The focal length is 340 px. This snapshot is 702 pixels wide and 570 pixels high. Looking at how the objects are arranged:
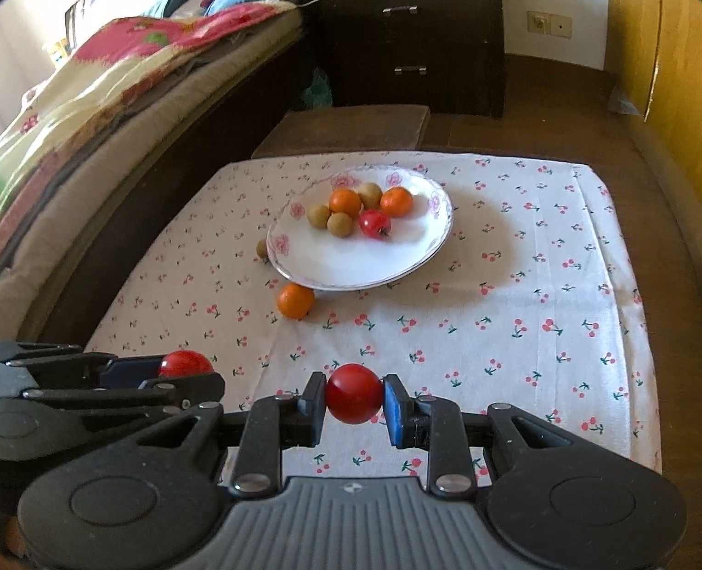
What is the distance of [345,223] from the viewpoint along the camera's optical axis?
0.341 m

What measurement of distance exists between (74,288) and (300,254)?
313 millimetres

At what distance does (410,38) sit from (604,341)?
92.2cm

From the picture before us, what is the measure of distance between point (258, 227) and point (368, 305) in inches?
7.46

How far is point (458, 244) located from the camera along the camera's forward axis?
32.2 cm

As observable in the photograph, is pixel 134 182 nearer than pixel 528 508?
No

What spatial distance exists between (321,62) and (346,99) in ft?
0.503

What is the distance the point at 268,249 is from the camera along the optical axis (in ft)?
1.066

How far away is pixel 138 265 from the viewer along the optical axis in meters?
0.409

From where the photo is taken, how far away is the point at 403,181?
1.201 feet

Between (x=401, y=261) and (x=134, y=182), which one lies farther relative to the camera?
(x=134, y=182)

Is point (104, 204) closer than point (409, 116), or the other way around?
point (104, 204)

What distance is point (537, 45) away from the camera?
2.972 ft

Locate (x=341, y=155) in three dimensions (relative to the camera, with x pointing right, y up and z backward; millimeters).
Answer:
(-13, 186, -465)

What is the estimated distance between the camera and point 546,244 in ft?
0.970

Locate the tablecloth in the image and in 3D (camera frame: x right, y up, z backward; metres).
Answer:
[556, 305], at (0.174, -0.015, -0.253)

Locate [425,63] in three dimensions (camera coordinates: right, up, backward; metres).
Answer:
(0.213, 0.642, -0.822)

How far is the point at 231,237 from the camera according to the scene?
403mm
